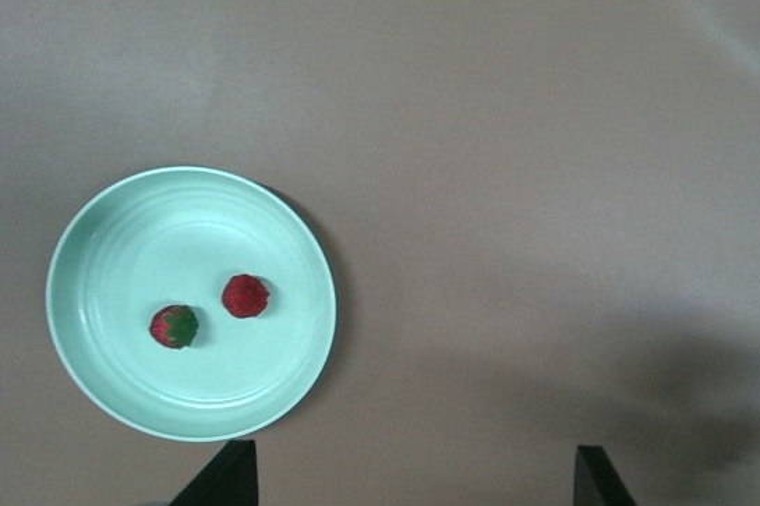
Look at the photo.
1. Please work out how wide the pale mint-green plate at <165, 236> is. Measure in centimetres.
about 19.7 centimetres
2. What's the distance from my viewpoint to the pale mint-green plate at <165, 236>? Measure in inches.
about 15.4 inches
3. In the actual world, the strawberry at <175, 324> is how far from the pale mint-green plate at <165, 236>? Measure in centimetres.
about 6.7 centimetres
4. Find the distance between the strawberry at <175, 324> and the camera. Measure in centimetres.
about 37.5 centimetres
